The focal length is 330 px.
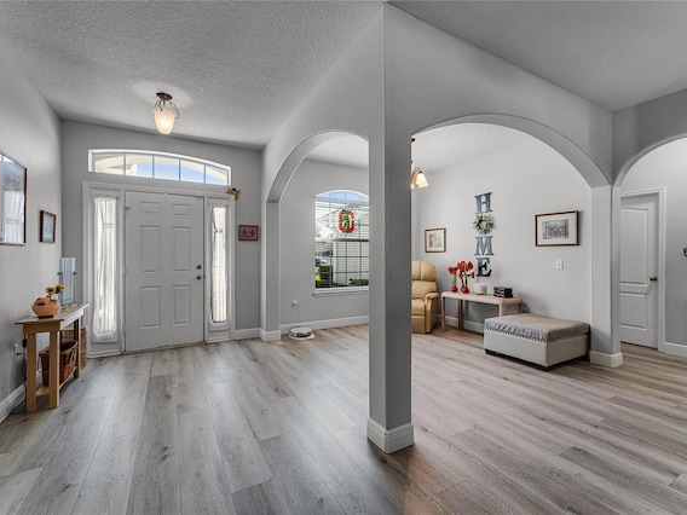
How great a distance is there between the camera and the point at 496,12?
85.3 inches

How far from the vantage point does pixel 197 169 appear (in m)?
4.80

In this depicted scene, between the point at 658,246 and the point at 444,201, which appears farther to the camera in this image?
the point at 444,201

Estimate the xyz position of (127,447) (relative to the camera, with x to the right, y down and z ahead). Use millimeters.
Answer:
(-1387, 1226, 2170)

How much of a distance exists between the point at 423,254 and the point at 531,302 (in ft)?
7.21

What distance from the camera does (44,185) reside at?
3.40 metres

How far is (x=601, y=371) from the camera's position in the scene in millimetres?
3514

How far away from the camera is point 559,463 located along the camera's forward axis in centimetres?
198

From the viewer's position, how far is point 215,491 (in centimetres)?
177

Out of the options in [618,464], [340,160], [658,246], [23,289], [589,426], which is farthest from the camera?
[340,160]

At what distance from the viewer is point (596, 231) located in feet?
12.4

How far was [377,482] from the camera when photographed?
71.3 inches

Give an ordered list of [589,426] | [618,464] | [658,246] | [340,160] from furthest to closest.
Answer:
[340,160] → [658,246] → [589,426] → [618,464]

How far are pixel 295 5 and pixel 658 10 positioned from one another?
7.74 feet

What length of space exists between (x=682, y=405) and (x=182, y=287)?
213 inches

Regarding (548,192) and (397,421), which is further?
(548,192)

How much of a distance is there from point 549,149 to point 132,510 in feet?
17.8

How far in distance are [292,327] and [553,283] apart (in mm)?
3824

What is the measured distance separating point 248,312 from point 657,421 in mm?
4561

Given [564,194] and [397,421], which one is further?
[564,194]

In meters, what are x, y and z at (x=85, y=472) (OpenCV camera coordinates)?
(-1.47, 1.23, 1.93)

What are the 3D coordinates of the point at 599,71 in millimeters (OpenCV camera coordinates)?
(2226, -1613, 2866)

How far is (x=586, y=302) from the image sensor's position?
4037 mm
